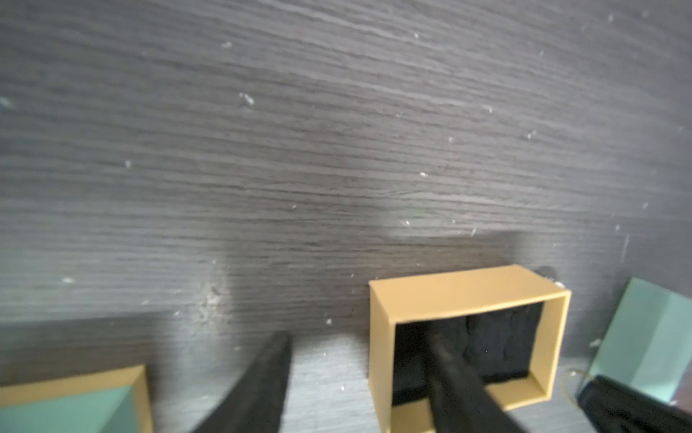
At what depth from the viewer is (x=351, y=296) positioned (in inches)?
3.90

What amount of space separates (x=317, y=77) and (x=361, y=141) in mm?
24

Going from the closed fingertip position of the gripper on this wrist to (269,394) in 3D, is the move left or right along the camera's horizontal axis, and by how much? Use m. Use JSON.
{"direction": "left", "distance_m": 0.026}

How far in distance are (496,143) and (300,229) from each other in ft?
0.285

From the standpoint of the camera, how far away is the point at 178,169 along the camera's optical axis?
0.075 metres

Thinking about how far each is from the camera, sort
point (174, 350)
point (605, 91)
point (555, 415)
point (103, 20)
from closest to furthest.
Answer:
point (103, 20) → point (174, 350) → point (605, 91) → point (555, 415)

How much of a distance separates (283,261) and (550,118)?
12.7 cm

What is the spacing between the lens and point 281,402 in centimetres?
8.6

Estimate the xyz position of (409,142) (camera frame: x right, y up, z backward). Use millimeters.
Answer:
(22, 23, -92)

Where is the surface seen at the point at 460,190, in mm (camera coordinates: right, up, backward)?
(45, 7, -102)

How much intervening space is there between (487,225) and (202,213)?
11.4 centimetres

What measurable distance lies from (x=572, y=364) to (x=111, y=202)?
0.770 feet

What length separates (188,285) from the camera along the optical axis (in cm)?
8.2

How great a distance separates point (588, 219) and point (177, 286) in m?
0.187

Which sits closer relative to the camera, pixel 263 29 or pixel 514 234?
pixel 263 29

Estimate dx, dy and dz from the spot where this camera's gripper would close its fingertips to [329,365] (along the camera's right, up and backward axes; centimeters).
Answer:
(-1.0, -1.2, -0.8)

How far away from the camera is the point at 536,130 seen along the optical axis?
106mm

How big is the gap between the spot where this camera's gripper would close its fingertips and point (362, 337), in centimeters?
1.0

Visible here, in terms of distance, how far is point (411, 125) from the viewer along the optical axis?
3.59 inches

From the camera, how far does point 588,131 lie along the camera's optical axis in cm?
11.3

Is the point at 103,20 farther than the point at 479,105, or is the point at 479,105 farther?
the point at 479,105

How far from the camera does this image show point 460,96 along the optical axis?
0.308ft

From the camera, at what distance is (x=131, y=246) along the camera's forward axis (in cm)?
7.6

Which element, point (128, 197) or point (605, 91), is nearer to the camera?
point (128, 197)

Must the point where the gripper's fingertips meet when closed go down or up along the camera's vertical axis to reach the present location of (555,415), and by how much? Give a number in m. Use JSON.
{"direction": "down", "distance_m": 0.071}

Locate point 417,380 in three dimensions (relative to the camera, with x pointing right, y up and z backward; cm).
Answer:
(2.6, -6.5, -9.8)

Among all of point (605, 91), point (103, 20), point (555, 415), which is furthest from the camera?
point (555, 415)
